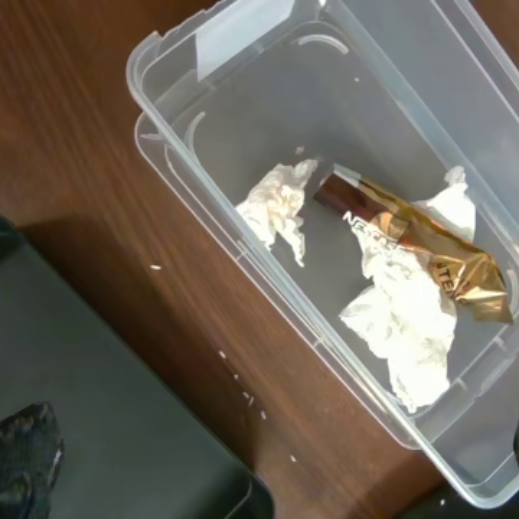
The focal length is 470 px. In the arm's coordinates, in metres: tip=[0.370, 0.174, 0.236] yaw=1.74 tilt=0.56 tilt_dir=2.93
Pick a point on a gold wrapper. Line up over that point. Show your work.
Gold wrapper: pixel (466, 273)
Spot straight below the gripper: (213, 326)
Offset right in the picture ≈ 0.172 m
Offset up in the picture ≈ 0.040 m
Picture right, in the arm's axes = (cos(yaw), sin(yaw)) = (cos(1.74), sin(1.74)) = (-0.168, 0.986)
Picture up, in the arm's axes = (-sin(yaw), cos(yaw)) = (-0.986, -0.168)
Move = offset right × picture right + offset up × picture up = 0.172 × (-0.168, 0.986) + 0.040 × (-0.986, -0.168) = (-0.068, 0.163) m
Target = tip + move = (0.370, 0.174) + (-0.068, 0.163) = (0.302, 0.337) m
Length of the move = √((-0.068)² + 0.163²) = 0.177 m
Lined up before the move (within 0.02 m)? 0.177 ≥ 0.02, so no
